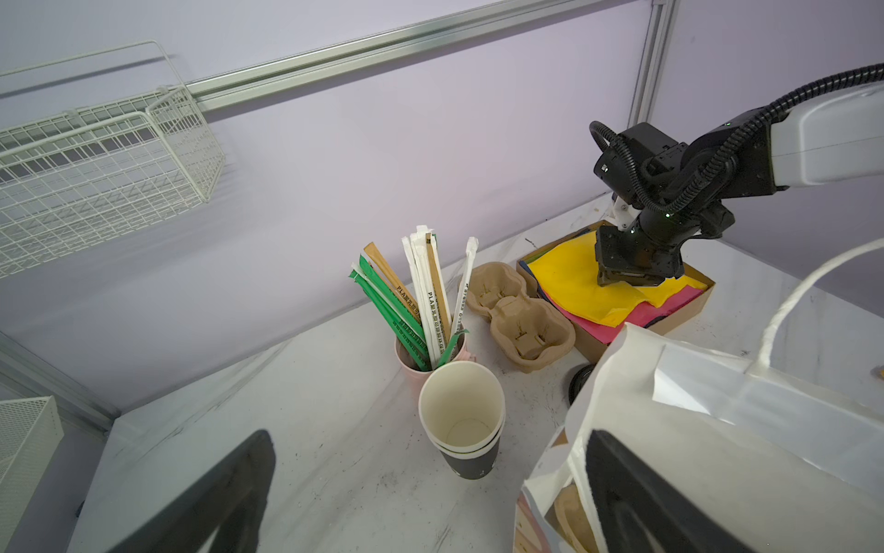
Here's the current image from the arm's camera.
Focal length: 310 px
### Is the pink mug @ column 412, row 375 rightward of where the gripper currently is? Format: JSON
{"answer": false}

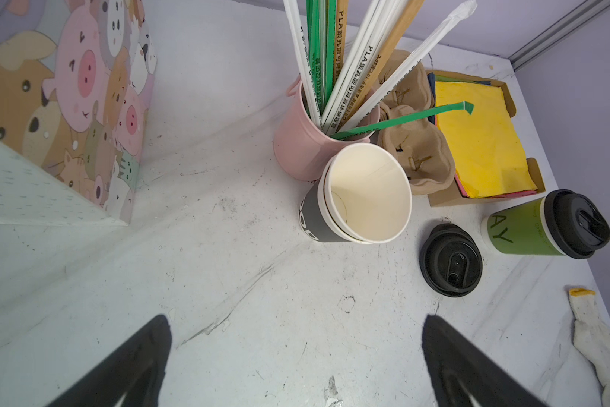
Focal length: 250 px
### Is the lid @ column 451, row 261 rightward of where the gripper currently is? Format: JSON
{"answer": true}

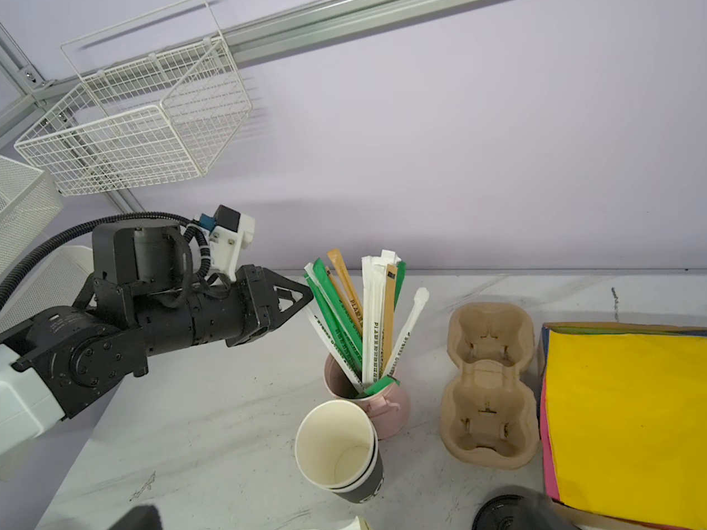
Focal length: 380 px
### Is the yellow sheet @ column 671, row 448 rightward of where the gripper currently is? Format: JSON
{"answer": true}

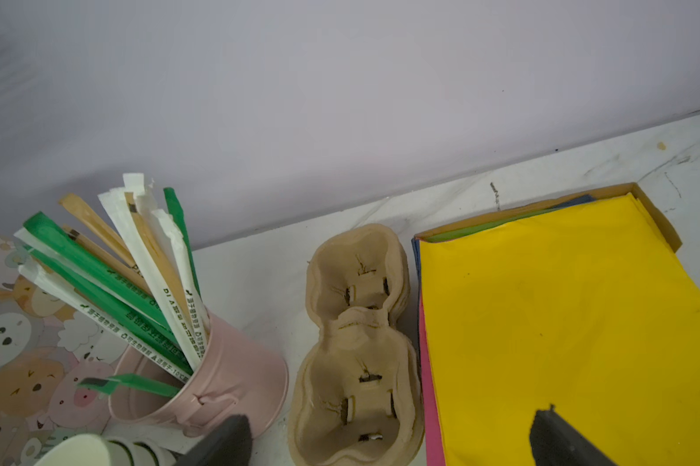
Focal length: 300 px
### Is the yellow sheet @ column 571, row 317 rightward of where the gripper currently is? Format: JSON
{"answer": true}

